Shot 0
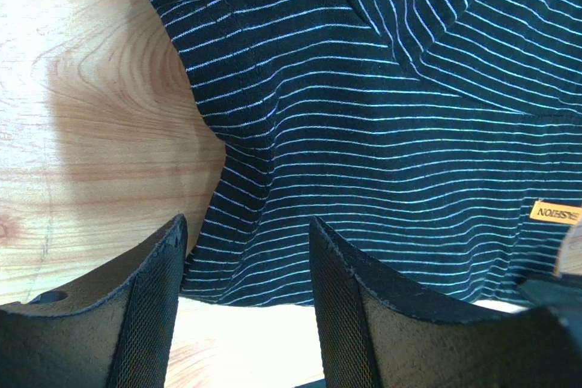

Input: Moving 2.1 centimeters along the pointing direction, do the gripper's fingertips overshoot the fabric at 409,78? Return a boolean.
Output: False
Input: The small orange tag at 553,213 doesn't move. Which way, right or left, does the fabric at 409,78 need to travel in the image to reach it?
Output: Right
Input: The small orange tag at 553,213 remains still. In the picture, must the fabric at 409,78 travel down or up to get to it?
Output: Down
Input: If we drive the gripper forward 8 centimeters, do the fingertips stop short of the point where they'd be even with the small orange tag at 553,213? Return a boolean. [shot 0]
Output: False
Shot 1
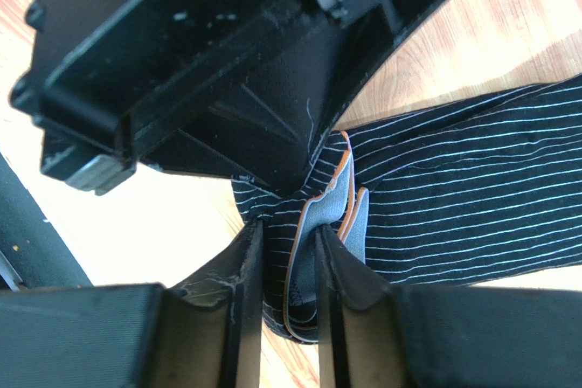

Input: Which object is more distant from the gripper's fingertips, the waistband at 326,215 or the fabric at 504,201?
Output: The fabric
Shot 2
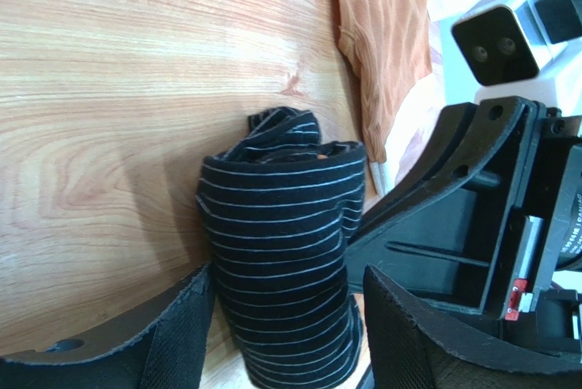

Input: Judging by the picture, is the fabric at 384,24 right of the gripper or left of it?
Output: Right
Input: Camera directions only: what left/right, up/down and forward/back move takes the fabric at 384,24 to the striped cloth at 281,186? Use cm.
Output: Left by 8.5 centimeters, down by 16.0 centimeters, back by 22.2 centimeters
